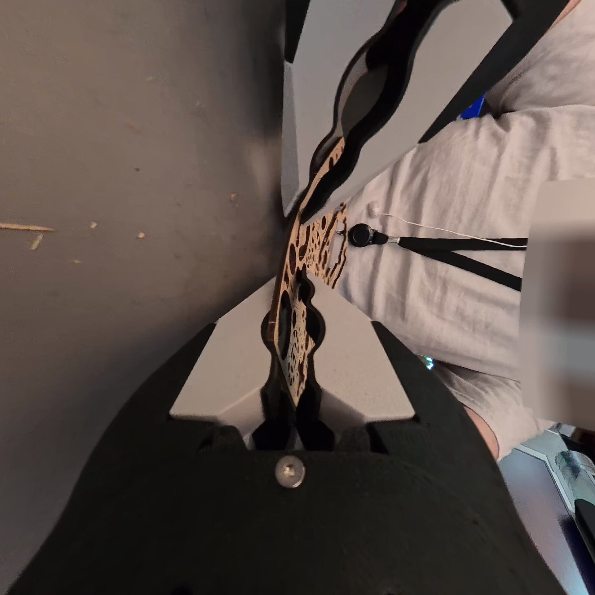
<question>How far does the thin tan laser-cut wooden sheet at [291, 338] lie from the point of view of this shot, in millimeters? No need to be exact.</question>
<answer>Roughly 125 mm.</answer>
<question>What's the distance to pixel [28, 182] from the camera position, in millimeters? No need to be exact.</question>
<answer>Roughly 60 mm.</answer>
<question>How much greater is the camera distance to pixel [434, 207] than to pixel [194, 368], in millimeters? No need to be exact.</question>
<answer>Roughly 238 mm.</answer>
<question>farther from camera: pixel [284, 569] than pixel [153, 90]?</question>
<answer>No.</answer>
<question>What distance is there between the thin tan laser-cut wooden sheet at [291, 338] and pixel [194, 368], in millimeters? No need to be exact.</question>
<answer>Roughly 56 mm.</answer>
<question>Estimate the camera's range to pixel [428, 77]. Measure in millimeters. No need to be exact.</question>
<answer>Roughly 91 mm.</answer>
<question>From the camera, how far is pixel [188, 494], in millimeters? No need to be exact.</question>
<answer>Roughly 47 mm.</answer>
